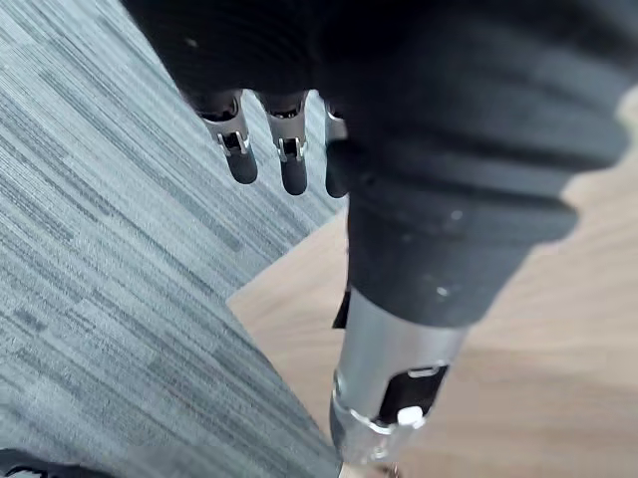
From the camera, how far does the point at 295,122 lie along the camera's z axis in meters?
0.155

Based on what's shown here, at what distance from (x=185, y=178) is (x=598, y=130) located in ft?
2.426

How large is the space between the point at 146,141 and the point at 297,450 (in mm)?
720

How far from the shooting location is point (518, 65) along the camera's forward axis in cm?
3.9

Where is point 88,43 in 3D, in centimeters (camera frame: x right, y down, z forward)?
(-52.4, -45.3, 65.3)

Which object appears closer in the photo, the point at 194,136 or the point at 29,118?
the point at 29,118

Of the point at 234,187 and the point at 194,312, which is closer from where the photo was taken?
the point at 194,312

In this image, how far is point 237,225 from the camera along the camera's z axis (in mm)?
709

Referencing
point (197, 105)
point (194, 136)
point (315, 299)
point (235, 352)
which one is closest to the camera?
point (197, 105)

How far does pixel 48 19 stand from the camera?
61.7cm

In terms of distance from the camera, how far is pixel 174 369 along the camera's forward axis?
1.731ft

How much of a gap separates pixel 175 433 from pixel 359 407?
568 millimetres

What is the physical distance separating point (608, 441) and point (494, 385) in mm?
90

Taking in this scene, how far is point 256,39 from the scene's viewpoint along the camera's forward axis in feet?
0.186

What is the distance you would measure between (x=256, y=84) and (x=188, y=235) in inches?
24.59

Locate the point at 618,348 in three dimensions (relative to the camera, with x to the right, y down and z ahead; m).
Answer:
(0.202, 0.068, 0.206)

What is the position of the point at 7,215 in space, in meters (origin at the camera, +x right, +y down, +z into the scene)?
(-0.504, -0.054, 0.470)

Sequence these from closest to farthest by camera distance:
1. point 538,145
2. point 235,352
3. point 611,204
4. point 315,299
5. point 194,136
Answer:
point 538,145
point 611,204
point 315,299
point 235,352
point 194,136

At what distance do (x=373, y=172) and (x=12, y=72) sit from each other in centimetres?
83.4

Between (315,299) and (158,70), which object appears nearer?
(315,299)

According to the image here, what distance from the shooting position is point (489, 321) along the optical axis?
0.254m

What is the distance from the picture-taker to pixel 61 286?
479 millimetres

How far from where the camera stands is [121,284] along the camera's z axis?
0.528 meters
